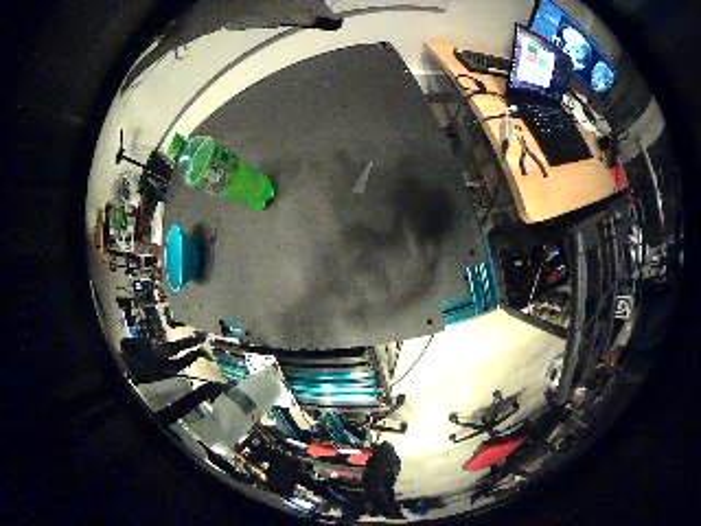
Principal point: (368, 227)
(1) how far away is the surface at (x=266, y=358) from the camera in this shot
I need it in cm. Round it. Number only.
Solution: 29
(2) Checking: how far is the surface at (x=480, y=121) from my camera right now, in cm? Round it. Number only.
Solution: 34
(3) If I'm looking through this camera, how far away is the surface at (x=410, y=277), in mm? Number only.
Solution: 250
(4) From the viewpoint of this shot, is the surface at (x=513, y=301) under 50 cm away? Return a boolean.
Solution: false
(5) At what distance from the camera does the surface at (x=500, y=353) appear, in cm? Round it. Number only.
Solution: 93
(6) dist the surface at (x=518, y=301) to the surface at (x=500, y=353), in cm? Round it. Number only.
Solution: 62
